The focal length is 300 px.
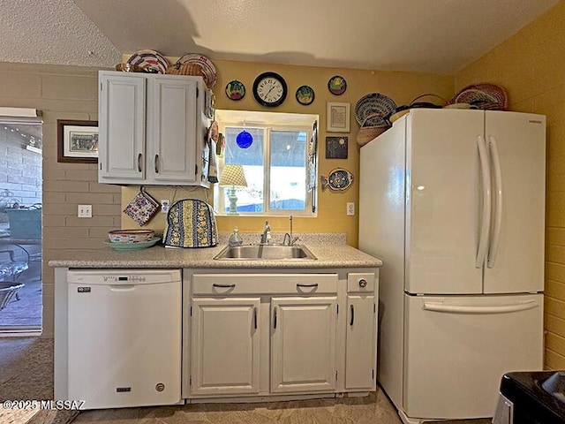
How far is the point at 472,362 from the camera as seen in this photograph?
1.62 meters

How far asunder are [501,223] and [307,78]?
5.70ft

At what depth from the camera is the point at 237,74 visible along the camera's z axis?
237cm

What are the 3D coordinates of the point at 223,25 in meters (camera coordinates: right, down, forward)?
(-0.38, -1.21, 1.92)

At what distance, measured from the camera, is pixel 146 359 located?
5.36 feet

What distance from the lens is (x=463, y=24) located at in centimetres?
186

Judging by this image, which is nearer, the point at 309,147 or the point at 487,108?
the point at 487,108

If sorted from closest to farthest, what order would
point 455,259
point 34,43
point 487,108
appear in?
point 455,259 → point 487,108 → point 34,43

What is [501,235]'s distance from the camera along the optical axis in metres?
1.60

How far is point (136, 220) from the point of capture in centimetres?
230

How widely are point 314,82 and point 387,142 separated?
921mm

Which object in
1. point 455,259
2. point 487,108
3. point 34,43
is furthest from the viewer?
point 34,43

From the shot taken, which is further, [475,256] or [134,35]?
[134,35]

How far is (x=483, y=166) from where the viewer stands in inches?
60.7

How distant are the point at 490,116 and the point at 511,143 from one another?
0.19 meters

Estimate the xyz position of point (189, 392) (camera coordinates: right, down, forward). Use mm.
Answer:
(-535, 1038, 1701)

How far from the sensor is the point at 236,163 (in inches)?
105

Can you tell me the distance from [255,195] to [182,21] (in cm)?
139

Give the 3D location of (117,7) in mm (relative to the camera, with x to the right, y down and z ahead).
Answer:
(-989, -1228, 1778)

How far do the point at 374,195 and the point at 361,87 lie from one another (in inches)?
39.3

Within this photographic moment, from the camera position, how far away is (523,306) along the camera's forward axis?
1619 millimetres

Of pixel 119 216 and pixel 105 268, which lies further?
pixel 119 216

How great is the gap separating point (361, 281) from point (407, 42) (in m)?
1.69
